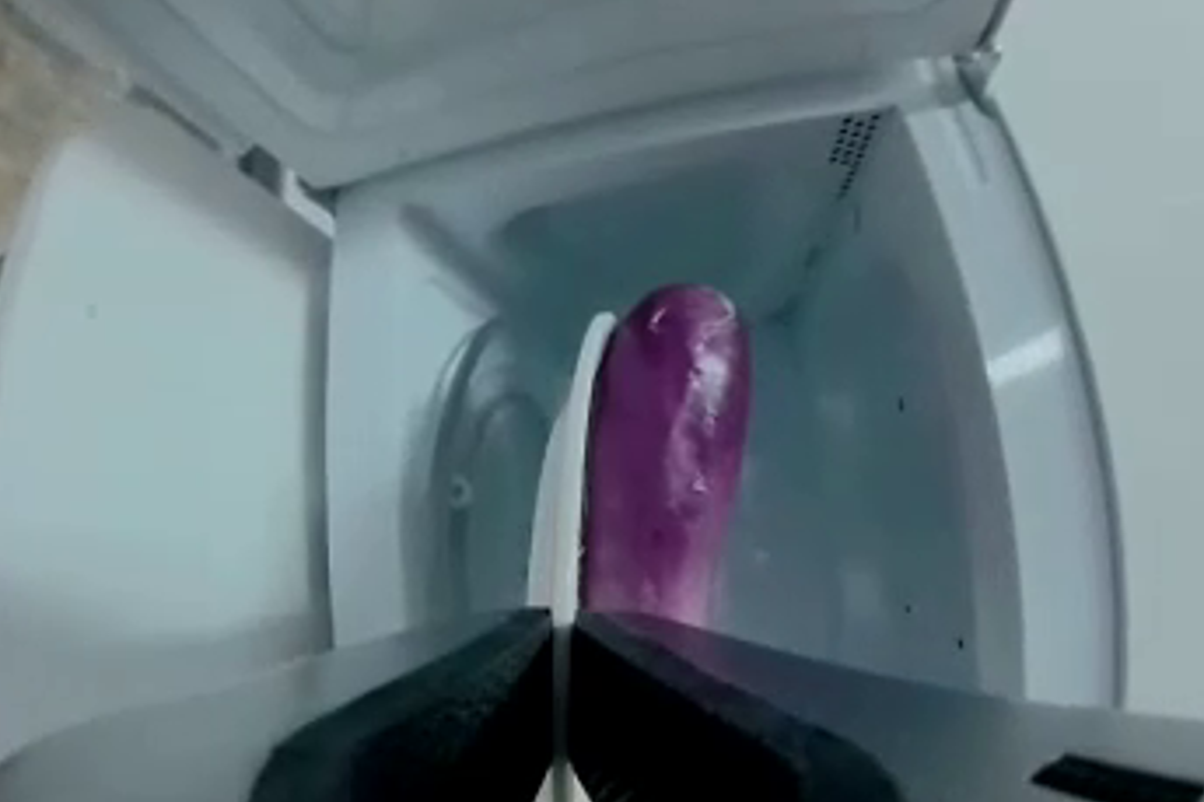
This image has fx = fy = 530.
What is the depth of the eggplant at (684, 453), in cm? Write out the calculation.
Real span ≈ 4.0 cm
Endpoints: (590, 442), (740, 461)
Apparent span = √((740 - 590)² + (461 - 442)²) = 151 px
Distance from the camera = focal length × real span / apparent span = 530 × 4.0 / 151 = 14.0 cm
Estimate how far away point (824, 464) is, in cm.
31.7
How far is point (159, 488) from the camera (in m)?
0.114
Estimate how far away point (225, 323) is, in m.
0.140
